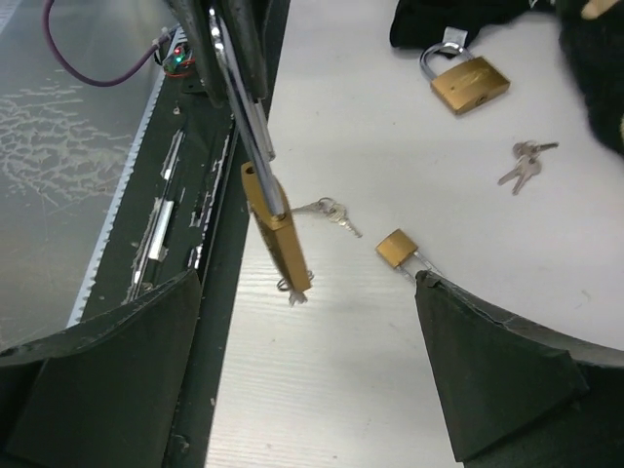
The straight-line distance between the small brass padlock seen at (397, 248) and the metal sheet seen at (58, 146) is 17.9 inches.
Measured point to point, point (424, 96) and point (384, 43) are 4.0 inches apart.
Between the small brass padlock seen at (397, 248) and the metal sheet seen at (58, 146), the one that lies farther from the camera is the metal sheet.
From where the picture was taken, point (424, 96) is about 16.9 inches away.
